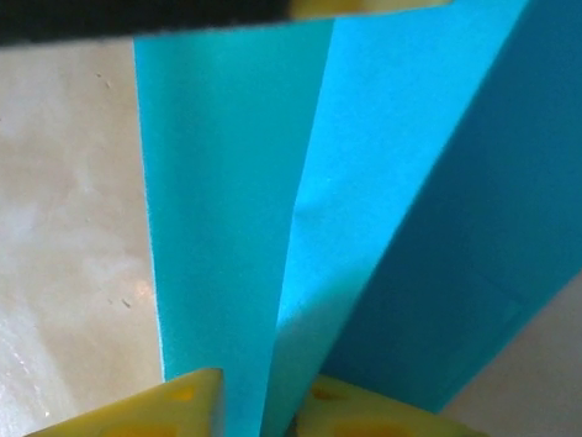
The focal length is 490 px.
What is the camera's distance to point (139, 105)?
10.3cm

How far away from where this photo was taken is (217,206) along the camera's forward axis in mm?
96

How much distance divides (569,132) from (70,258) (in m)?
0.103

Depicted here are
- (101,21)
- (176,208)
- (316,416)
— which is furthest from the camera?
(176,208)

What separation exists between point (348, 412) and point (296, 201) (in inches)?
1.41

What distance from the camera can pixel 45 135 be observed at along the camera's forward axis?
11.1 cm

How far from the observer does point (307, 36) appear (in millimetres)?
89

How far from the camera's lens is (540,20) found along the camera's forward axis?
0.076 metres

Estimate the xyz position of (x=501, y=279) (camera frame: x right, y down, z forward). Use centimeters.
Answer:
(3.5, 1.0, 8.4)

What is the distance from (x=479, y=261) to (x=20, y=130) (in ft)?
0.348

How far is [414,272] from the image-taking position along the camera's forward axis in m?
0.086

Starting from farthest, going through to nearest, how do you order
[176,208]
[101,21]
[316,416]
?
[176,208] → [316,416] → [101,21]

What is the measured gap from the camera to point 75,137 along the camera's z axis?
0.356ft

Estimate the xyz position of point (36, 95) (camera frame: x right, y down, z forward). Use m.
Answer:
(-0.061, -0.030, 0.112)

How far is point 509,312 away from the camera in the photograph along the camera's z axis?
0.274 feet

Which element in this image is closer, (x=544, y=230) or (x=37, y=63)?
(x=544, y=230)

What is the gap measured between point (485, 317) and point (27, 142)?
107 mm

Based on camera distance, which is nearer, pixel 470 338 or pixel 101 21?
pixel 101 21

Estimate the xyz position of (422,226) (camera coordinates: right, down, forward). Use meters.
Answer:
(0.022, 0.001, 0.085)

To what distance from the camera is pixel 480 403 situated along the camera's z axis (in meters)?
0.086

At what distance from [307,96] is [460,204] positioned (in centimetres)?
3.2

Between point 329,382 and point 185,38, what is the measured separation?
71 mm

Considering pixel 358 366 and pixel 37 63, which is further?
pixel 37 63
